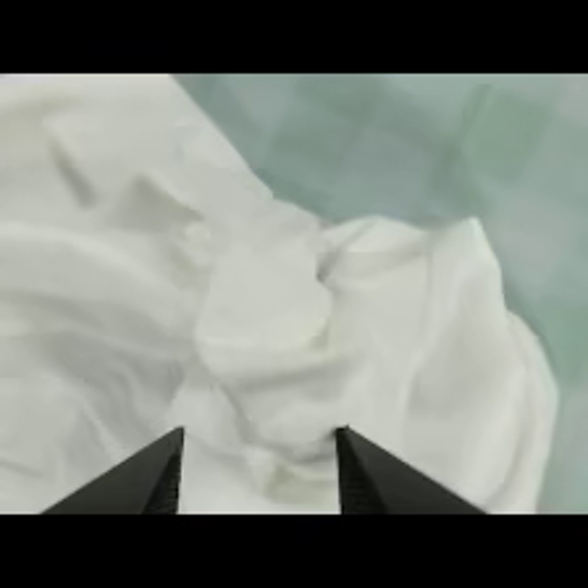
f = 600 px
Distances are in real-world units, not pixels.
[INFO] pixel (476, 187)–pixel (552, 353) distance: 96 millimetres
[INFO] pixel (287, 119) vs pixel (150, 486) farther: Pixel (287, 119)
[INFO] pixel (552, 353) depth from viewpoint: 317 millimetres
[INFO] spatial distance pixel (581, 208) to pixel (150, 486): 261 millimetres
[INFO] measured depth of pixel (476, 187): 306 millimetres
